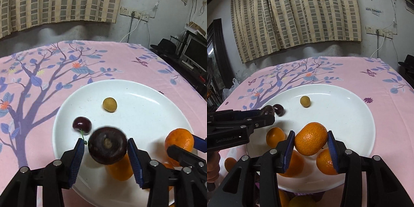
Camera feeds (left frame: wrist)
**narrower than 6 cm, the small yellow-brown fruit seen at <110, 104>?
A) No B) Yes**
B

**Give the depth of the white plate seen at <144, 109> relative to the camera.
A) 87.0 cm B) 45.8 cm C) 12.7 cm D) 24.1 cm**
D

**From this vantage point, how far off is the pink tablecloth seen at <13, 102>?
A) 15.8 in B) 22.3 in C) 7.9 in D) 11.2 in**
C

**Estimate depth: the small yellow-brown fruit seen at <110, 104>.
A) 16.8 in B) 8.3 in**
B

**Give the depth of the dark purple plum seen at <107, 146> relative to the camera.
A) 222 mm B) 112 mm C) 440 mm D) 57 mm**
B

